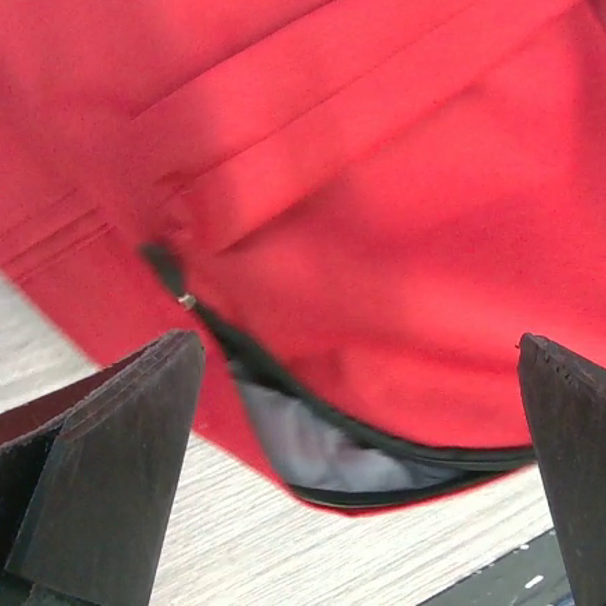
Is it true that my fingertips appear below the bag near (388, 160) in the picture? Yes.
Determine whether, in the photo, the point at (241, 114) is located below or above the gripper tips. Above.
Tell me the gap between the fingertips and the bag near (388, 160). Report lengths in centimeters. 11.3cm.
